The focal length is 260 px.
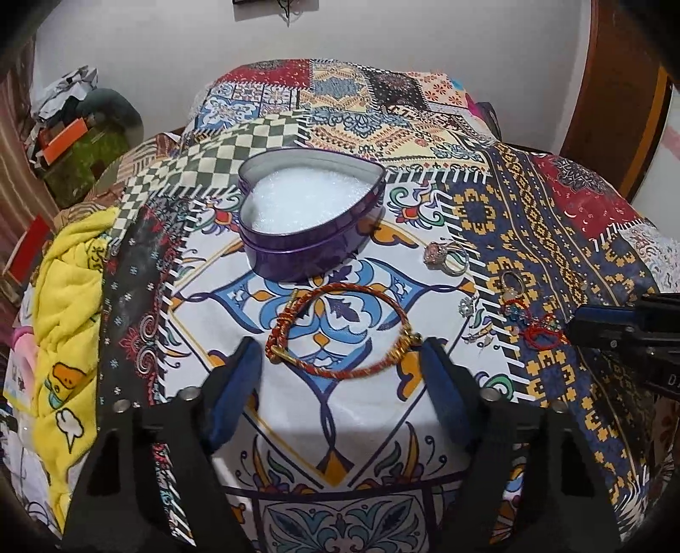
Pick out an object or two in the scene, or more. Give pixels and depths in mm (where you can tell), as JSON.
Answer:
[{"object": "pink stone", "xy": [446, 257], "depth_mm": 160}, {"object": "purple heart-shaped tin", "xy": [313, 221]}, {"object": "red-and-gold braided bangle", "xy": [340, 330]}]

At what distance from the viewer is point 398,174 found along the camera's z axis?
0.20m

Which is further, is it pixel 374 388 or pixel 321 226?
pixel 321 226

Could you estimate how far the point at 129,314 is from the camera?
0.471 feet

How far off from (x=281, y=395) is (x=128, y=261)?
0.17 metres

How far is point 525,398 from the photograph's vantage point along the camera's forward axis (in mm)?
98

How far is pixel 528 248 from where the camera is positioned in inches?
6.89

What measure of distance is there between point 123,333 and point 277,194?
0.499 feet

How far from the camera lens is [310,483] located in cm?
7.7

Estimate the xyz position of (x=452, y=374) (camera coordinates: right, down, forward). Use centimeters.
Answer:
(4.1, 3.7, 8.4)

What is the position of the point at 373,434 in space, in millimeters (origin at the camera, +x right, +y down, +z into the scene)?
(12, 62, 86)

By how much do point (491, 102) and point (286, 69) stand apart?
145.2 cm

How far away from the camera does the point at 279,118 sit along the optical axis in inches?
9.17

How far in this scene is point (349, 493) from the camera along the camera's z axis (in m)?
0.07

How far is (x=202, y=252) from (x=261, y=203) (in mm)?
52

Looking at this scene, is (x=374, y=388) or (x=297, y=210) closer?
(x=374, y=388)

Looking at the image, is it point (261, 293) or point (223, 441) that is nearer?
point (223, 441)

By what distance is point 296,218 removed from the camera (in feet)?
0.48
